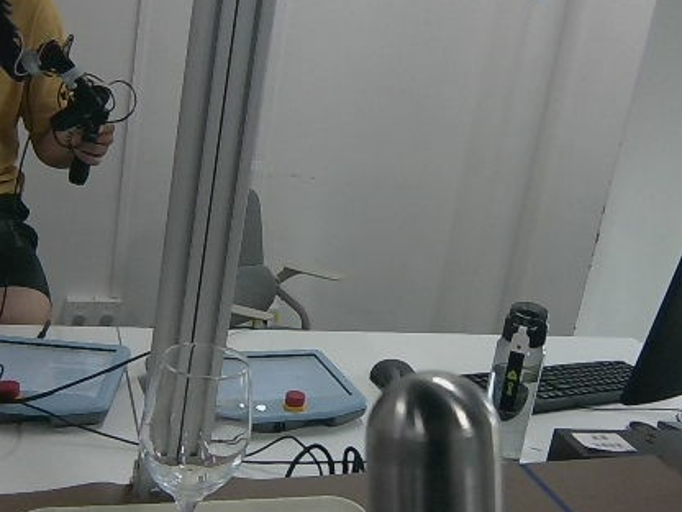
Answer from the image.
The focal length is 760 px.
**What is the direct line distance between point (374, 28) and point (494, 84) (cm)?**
approx. 52 centimetres

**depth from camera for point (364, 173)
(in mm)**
approx. 2875 millimetres

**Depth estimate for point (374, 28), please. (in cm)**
approx. 273 centimetres

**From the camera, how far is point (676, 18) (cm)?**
approx. 231 centimetres

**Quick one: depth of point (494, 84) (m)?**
approx. 2.89 metres

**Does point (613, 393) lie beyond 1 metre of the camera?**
yes

